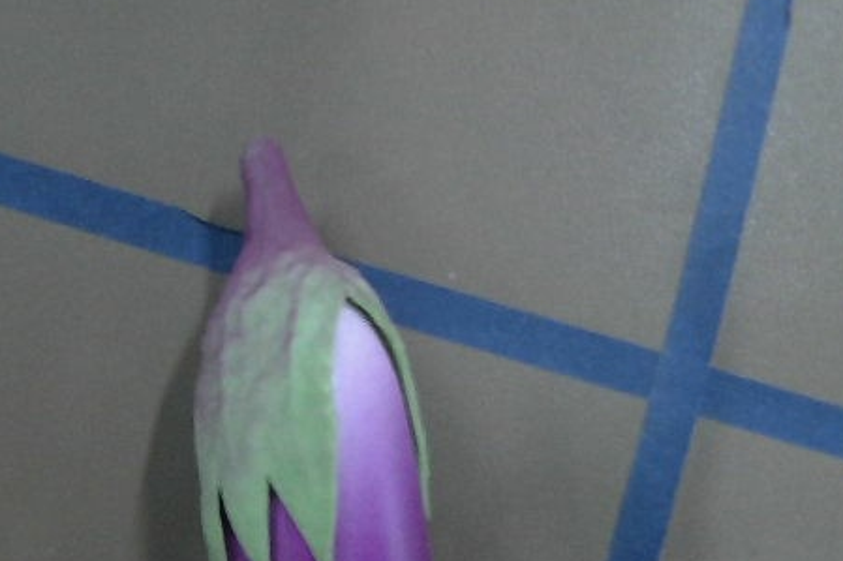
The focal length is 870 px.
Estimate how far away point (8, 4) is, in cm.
17.4
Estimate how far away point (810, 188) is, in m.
0.17
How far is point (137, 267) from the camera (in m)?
0.17
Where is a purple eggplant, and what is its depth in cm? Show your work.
Position in the image: (310, 441)
Endpoints: (202, 511), (427, 481)
Apparent size = √((427 - 202)² + (511 - 481)²) = 227 px
Actual size ≈ 3.7 cm
Distance = focal length · actual size / apparent size = 870 · 3.7 / 227 = 14.2 cm
